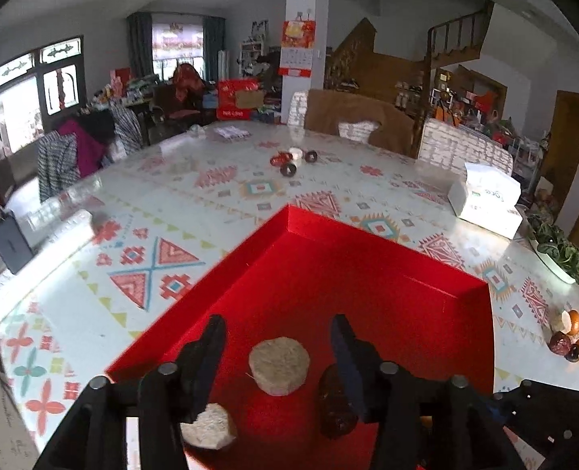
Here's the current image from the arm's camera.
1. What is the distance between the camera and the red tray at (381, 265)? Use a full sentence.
In camera coordinates, the red tray at (381, 265) has a depth of 0.241 metres.
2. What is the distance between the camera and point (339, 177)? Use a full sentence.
In camera coordinates, point (339, 177) has a depth of 0.429 metres.
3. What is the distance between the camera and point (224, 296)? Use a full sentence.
In camera coordinates, point (224, 296) has a depth of 0.200 metres.
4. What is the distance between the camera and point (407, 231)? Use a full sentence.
In camera coordinates, point (407, 231) has a depth of 0.309 metres.
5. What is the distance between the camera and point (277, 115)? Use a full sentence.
In camera coordinates, point (277, 115) has a depth of 2.489 metres.
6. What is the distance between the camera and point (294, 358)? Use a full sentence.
In camera coordinates, point (294, 358) has a depth of 0.131 metres.
